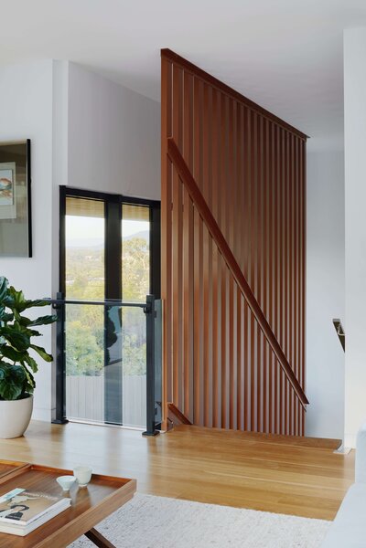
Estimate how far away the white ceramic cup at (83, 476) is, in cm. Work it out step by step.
Endpoints: (82, 466), (82, 487)
Actual size ≈ 8.2 cm
Apparent size = 487 − 466 = 21 px
Focal length ≈ 680 px
Depth = focal length × actual size ÷ apparent size = 680 × 8.2 ÷ 21 = 265.5 cm
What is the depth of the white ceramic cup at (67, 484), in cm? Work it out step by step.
Endpoints: (55, 480), (76, 480)
Actual size ≈ 7.8 cm
Apparent size = 76 − 55 = 21 px
Depth = focal length × actual size ÷ apparent size = 680 × 7.8 ÷ 21 = 252.6 cm
